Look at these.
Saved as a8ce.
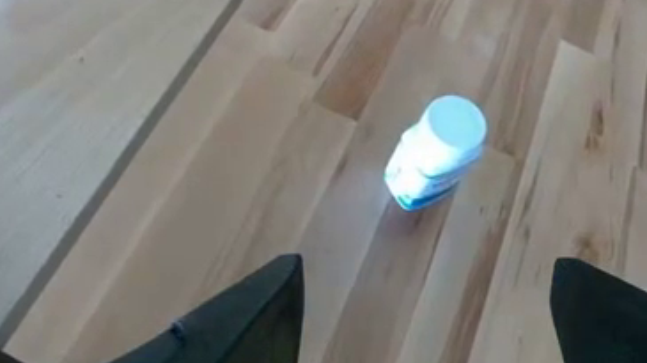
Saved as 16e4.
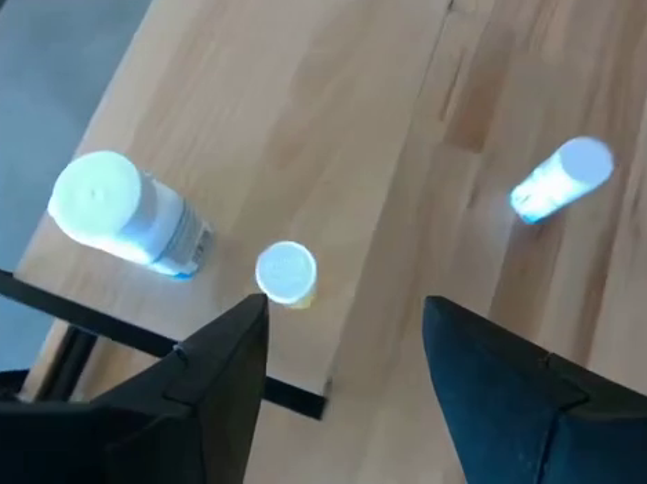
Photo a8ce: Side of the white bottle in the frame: right.
